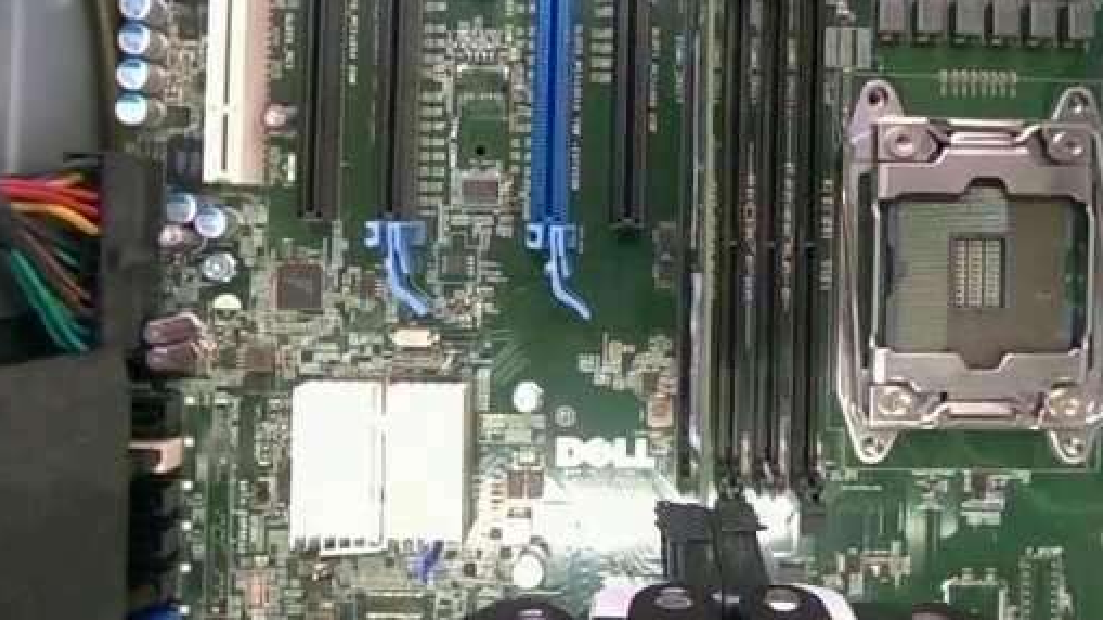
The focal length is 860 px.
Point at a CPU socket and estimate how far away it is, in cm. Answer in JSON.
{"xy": [984, 321], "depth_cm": 23.0}
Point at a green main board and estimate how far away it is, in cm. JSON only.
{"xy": [1043, 545], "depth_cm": 23.3}
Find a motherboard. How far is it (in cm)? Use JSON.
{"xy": [763, 111], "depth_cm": 23.0}
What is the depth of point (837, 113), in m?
0.231
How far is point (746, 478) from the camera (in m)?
0.227
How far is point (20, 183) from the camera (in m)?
0.185
